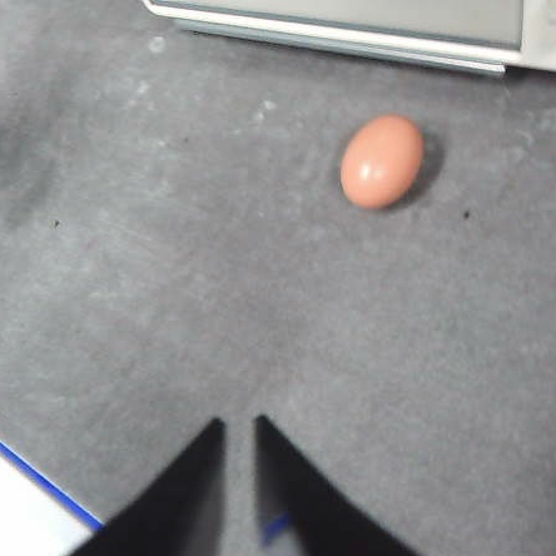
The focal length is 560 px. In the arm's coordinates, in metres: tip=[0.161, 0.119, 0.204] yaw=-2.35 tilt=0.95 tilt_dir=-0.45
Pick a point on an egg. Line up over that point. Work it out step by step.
Egg: at (381, 162)
Going straight down, the gripper lands at: (393, 538)
Offset right in the image ≈ 0.025 m (as if seen from straight overhead; perspective puts the point's pixel left of the landing spot)
Offset up in the image ≈ 0.193 m
Image right, in the arm's axes = (cos(yaw), sin(yaw)) = (cos(-2.35), sin(-2.35)) = (-0.703, -0.711)
Image up, in the arm's axes = (-sin(yaw), cos(yaw)) = (0.711, -0.703)
Move = offset right × image right + offset up × image up = 0.025 × (-0.703, -0.711) + 0.193 × (0.711, -0.703) = (0.120, -0.153) m
New position = tip + move = (0.161, 0.119) + (0.120, -0.153) = (0.281, -0.034) m
Length of the move = √(0.120² + (-0.153)²) = 0.194 m
Lined up to begin with (within 0.02 m)? 0.194 ≥ 0.02, so no
